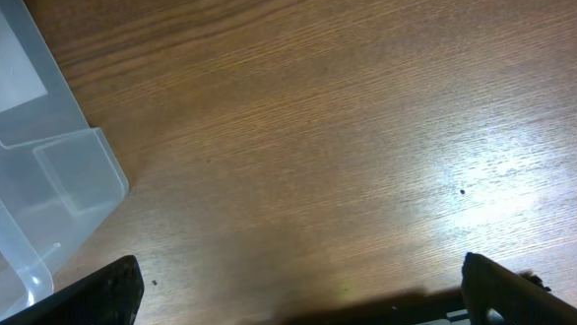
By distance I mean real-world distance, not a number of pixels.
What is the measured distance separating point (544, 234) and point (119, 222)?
0.43 metres

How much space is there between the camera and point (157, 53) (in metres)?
0.27

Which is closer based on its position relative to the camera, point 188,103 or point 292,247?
point 188,103

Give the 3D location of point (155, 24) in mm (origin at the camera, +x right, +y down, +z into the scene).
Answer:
(-111, -116, 265)

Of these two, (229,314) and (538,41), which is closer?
(538,41)

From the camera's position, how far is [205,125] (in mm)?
292

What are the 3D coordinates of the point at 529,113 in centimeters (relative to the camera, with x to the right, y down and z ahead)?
(20.9, -4.2, 27.0)

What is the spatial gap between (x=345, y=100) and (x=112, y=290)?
0.23 metres

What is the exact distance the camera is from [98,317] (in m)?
0.08

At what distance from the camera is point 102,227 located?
0.34 metres

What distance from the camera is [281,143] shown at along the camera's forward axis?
0.962ft

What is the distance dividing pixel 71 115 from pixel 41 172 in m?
0.07

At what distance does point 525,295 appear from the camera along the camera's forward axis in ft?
0.22

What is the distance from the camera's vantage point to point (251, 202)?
31.6cm

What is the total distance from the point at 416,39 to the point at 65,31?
0.30m

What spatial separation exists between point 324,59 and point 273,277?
228mm

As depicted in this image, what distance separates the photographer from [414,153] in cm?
28.9

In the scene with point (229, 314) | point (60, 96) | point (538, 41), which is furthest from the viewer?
point (229, 314)

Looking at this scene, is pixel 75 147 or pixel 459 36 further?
pixel 75 147

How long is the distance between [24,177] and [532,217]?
47.9 centimetres

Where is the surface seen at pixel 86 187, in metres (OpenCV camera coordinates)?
(-0.196, 0.024, 0.312)

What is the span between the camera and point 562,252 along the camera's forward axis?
1.027 ft

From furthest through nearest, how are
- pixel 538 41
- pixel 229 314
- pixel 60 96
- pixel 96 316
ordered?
pixel 229 314, pixel 60 96, pixel 538 41, pixel 96 316
